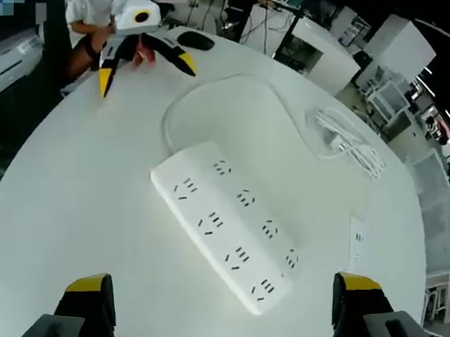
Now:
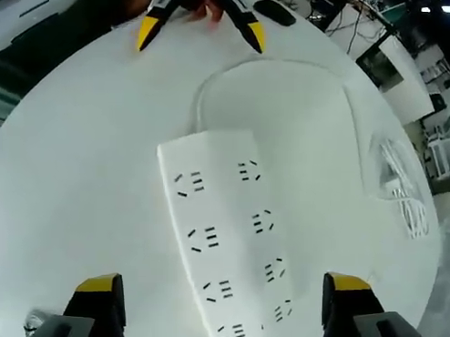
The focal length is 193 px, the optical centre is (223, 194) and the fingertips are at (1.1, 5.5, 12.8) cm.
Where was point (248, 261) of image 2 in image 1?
[248, 228]
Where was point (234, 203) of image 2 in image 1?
[221, 192]
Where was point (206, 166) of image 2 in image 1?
[192, 173]
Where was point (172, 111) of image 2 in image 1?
[148, 143]
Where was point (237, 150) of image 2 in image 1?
[208, 156]
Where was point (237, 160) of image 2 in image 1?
[211, 163]
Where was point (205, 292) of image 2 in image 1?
[228, 264]
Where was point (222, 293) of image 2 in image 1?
[241, 259]
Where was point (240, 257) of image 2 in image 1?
[241, 227]
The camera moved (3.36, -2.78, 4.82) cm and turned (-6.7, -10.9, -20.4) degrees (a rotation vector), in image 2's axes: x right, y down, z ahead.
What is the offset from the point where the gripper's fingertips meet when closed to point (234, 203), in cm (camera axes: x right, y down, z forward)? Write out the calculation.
Match in image 1: (221, 192)
Lens distortion: small
Corrected for the turn = (221, 192) rotated by (6.7, 10.9, 20.4) degrees = (262, 176)
Shift in x = 262 - 234 = 28 px
Pixels from centre = 262 - 223 = 39 px
Depth = (focal length * move right - pixels from centre * move ahead) / shift = (193 * 3.36 - 39 * 4.82) / 28 = (648.48 - 187.98) / 28 = 460.5 / 28 = 16.4 cm
Right of the camera = (x - centre x) * depth / focal length = (234 - 223) * 16.4 / 193 = 0.9 cm
Down from the camera = (y - centre y) * depth / focal length = (203 - 194) * 16.4 / 193 = 0.8 cm
Offset = (right, down, depth) - fingertips = (0.9, 0.8, 16.4) - (1.1, 5.5, 12.8) = (-0.2, -4.7, 3.6) cm
Is that point where the fingertips would close? no
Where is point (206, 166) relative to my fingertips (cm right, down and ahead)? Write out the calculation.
Match in image 1: (192, 173)
Lens distortion: small
Corrected for the turn = (192, 173) rotated by (6.7, 10.9, 20.4) degrees = (241, 147)
Shift in x = 241 - 206 = 35 px
Pixels from centre = 241 - 223 = 18 px
Depth = (focal length * move right - pixels from centre * move ahead) / shift = (193 * 3.36 - 18 * 4.82) / 35 = (648.48 - 86.76) / 35 = 561.72 / 35 = 16.0 cm
Right of the camera = (x - centre x) * depth / focal length = (206 - 223) * 16.0 / 193 = -1.4 cm
Down from the camera = (y - centre y) * depth / focal length = (166 - 194) * 16.0 / 193 = -2.3 cm
Offset = (right, down, depth) - fingertips = (-1.4, -2.3, 16.0) - (1.1, 5.5, 12.8) = (-2.5, -7.8, 3.2) cm
Is that point where the fingertips would close? no
